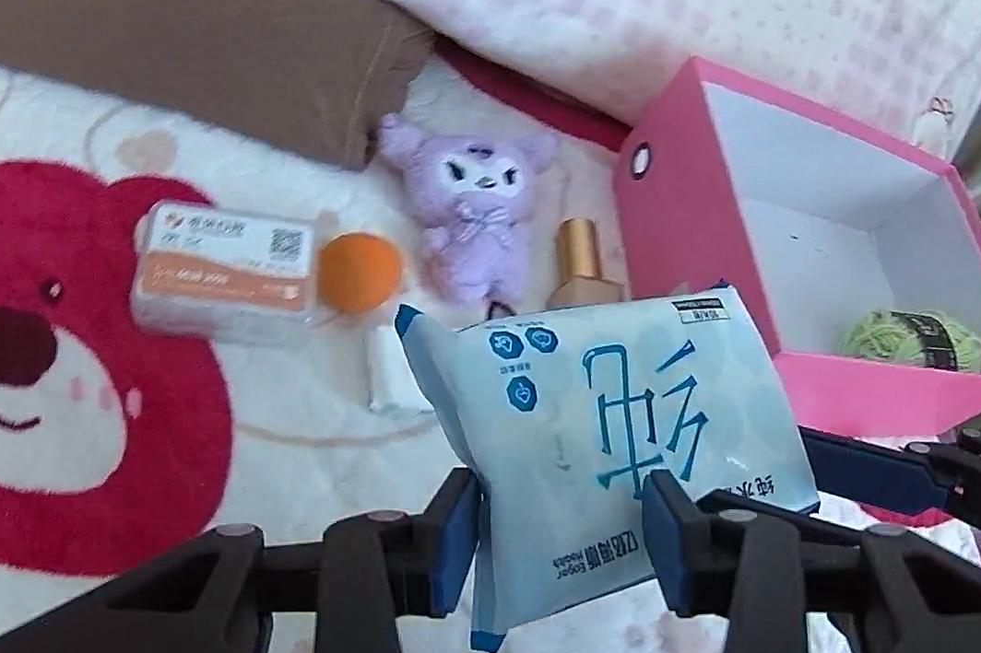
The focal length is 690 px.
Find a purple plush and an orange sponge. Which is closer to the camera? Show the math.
Purple plush: pixel (470, 191), depth ~ 36.5 cm
Orange sponge: pixel (358, 270), depth ~ 32.6 cm
Compare the depths: 32.6 < 36.5
Closer: orange sponge
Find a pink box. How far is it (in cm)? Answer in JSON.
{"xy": [865, 212], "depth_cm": 55.9}
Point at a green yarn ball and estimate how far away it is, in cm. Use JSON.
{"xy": [885, 336], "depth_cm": 43.7}
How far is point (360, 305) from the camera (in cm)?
33.1
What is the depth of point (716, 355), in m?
0.178
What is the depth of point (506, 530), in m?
0.135
